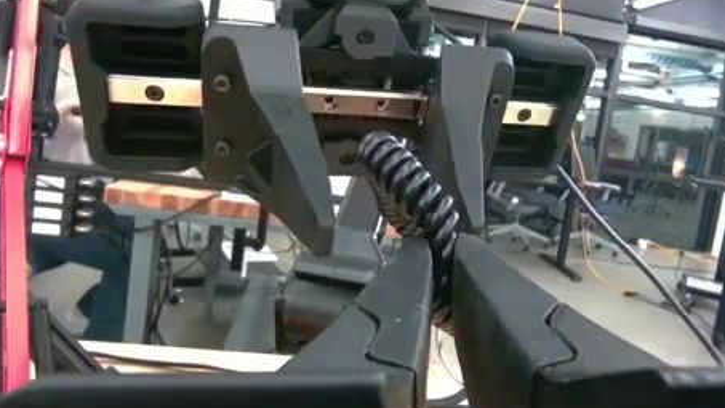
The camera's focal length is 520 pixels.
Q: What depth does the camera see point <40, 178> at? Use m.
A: Its depth is about 1.45 m.
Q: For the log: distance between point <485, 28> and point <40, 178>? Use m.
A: I get 3.85 m.
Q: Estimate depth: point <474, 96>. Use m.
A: 0.17 m or so.
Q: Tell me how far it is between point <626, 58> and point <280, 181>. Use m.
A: They're about 5.36 m apart.
